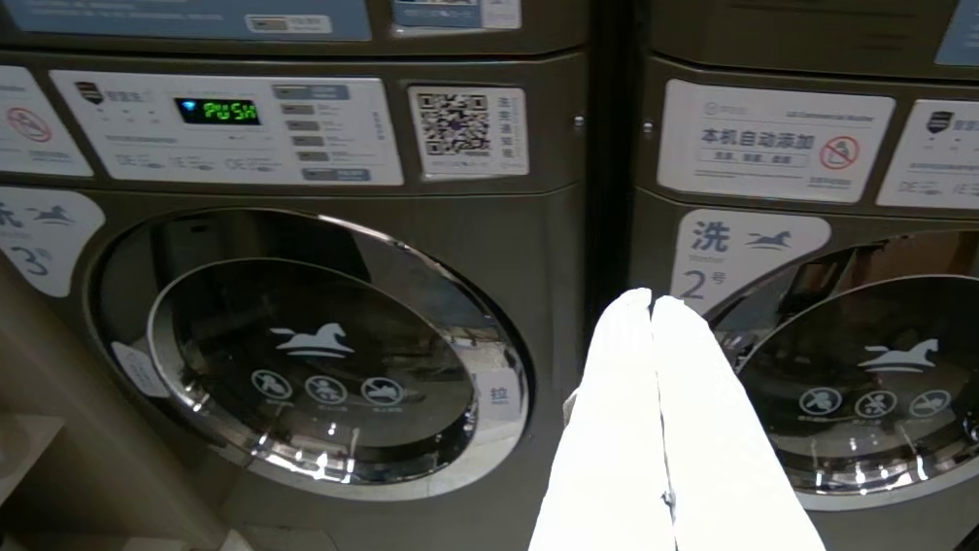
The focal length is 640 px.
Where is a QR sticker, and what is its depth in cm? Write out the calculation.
Position in the image: (468, 118)
Edge pixels: (416, 131), (525, 131)
Span in pixels = 525 - 416 = 109 px
Real span ≈ 10.1 cm
Depth = focal length * real span / span in pixels = 640 * 10.1 / 109 = 59.3 cm
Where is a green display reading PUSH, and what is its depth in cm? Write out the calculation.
Position in the image: (200, 110)
Edge pixels: (178, 110), (256, 112)
Span in pixels = sqrt((256 - 178)^2 + (112 - 110)^2) = 78 px
Real span ≈ 7.1 cm
Depth = focal length * real span / span in pixels = 640 * 7.1 / 78 = 58.3 cm
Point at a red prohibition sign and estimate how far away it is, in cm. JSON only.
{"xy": [839, 152], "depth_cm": 58.8}
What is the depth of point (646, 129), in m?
0.611
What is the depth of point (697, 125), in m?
0.582
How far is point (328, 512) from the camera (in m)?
1.168
